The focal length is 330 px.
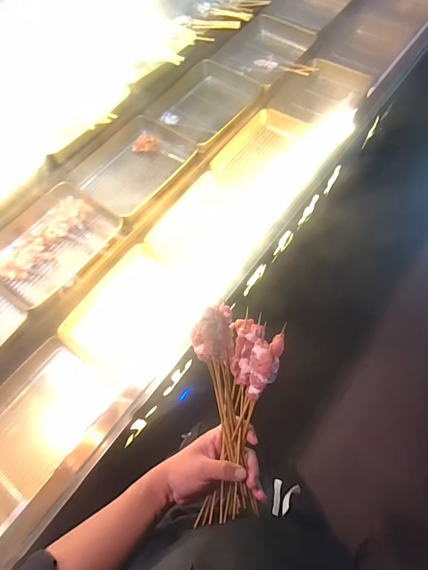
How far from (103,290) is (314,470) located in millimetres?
1217

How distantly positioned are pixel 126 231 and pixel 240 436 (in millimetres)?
696

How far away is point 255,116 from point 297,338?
1025 millimetres

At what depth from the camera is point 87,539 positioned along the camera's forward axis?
39.4 cm

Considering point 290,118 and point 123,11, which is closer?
point 290,118

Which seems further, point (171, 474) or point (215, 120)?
point (215, 120)

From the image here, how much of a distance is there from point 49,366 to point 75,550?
2.026 ft

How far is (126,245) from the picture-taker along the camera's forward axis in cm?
98.0

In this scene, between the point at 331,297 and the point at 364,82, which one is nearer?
the point at 364,82

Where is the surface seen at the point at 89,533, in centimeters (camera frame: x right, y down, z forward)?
(-15.1, 30.3, 40.0)

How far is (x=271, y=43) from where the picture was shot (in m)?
1.368

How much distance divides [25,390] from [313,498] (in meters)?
1.218

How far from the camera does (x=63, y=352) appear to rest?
922 millimetres

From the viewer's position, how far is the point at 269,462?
1513mm

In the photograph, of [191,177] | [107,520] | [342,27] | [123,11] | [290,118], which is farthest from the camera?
[123,11]

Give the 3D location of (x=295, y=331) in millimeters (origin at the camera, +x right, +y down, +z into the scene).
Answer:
(413, 233, 1660)

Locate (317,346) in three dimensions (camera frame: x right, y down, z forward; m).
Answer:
(0.510, 0.300, 1.617)

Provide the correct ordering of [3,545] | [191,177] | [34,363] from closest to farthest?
[3,545], [34,363], [191,177]

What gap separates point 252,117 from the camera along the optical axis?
49.11 inches

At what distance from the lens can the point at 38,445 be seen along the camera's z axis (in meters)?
0.851

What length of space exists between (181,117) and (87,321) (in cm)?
79.1

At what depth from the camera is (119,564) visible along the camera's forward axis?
39.2cm

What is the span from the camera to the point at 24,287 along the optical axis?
0.916 metres
